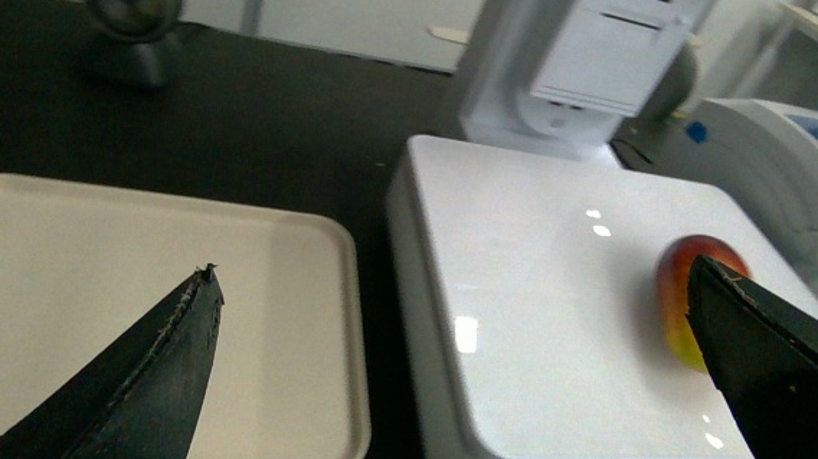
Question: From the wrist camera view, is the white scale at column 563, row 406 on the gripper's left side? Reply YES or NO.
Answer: NO.

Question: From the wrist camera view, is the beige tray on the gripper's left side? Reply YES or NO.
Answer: YES.

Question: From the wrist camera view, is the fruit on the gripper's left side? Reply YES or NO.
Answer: NO.

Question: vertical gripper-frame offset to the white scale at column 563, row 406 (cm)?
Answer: 22.9 down

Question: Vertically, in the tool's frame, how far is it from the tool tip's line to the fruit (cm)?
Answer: 20.9 down

